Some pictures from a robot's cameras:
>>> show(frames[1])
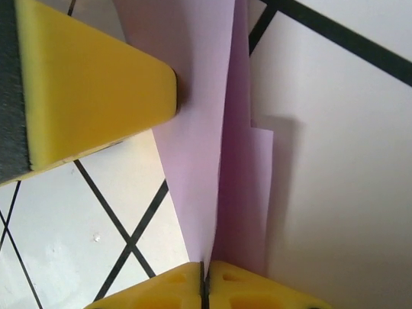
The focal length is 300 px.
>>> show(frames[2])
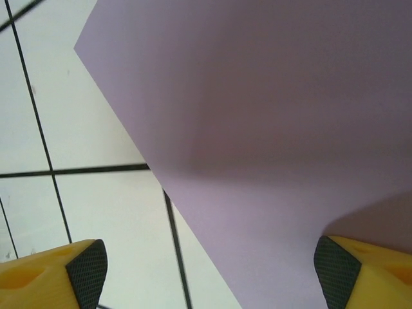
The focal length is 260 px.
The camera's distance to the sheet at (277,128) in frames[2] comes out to 92 millimetres.
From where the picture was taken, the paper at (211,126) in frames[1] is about 90 millimetres away.
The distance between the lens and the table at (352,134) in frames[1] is 71 millimetres.
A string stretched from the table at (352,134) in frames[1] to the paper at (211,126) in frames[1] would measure 38 millimetres.
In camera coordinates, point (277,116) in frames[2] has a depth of 91 millimetres.
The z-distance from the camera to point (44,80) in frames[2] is 156 millimetres.
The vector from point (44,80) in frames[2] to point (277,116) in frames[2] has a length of 145 millimetres.
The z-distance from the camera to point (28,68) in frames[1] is 60 millimetres.
